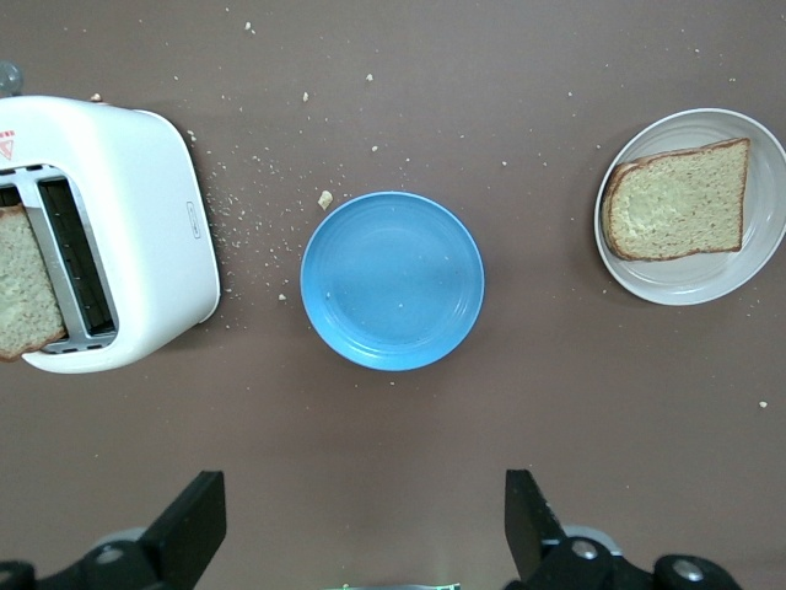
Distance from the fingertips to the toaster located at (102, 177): 33.2 cm.
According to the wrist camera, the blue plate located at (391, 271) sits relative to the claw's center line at 6.2 cm up.
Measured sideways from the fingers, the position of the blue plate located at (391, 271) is 0.3 cm right.
